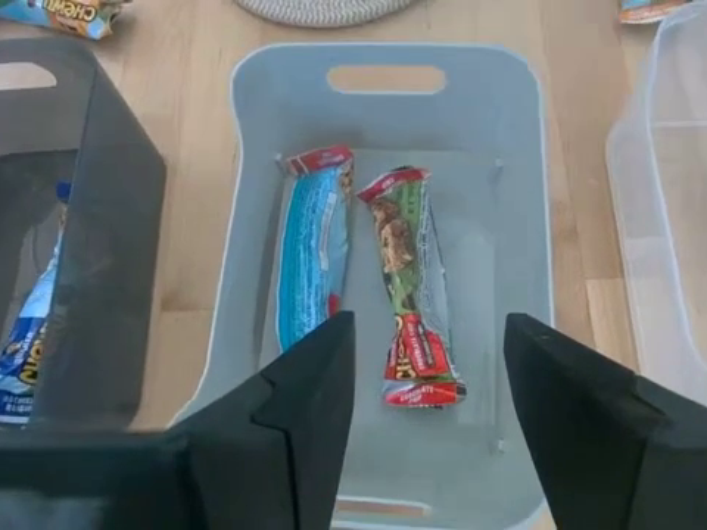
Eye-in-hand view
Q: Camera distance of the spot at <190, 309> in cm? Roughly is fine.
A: 27
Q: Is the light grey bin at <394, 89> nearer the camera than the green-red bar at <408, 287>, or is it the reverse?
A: green-red bar
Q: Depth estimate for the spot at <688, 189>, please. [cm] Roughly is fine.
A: 26
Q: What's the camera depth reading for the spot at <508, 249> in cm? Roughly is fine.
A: 24
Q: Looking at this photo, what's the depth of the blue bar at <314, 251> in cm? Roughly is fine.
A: 24
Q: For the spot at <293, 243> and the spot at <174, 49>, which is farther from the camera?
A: spot at <174, 49>
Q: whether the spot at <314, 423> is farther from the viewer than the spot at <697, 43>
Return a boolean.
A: False
